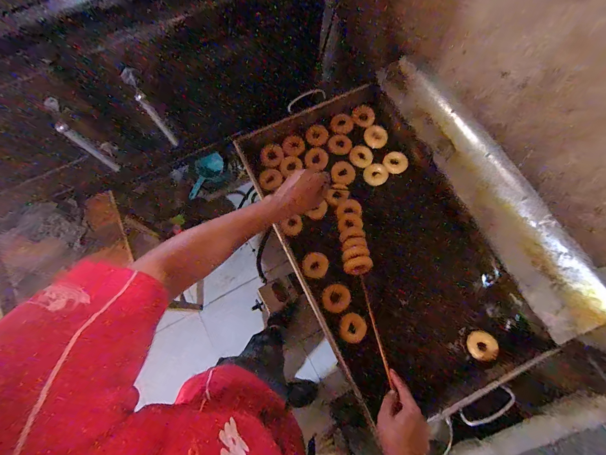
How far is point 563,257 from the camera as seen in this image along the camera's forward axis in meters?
0.662

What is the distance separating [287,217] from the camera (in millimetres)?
811

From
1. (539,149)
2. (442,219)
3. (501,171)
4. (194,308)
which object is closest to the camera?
(539,149)

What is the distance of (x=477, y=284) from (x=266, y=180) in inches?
25.53

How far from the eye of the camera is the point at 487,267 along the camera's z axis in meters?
0.758

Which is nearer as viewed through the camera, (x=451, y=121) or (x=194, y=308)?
(x=451, y=121)

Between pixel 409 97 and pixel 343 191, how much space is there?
32.9 centimetres

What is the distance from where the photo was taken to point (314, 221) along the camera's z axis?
2.673 ft

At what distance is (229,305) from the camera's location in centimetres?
154.9

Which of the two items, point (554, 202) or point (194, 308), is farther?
point (194, 308)

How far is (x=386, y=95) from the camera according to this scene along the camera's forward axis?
2.818 ft

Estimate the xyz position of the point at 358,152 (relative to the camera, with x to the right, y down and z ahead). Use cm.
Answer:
(17.1, -23.1, 88.4)

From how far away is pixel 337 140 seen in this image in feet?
2.931

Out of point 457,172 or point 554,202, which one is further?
point 457,172

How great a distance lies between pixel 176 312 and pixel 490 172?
56.54 inches

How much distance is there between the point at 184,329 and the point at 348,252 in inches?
44.09

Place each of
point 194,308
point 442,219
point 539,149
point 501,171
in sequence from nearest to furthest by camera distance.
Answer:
point 539,149 → point 501,171 → point 442,219 → point 194,308

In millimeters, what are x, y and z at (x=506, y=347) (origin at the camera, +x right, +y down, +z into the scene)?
(489, 290, 689)

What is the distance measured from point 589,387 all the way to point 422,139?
2.306ft

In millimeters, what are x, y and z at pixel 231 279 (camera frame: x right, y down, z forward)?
(-389, 283, 1555)

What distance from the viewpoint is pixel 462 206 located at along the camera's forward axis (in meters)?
0.787

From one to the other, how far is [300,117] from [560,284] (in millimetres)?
790

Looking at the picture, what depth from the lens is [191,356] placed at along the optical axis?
1515 millimetres
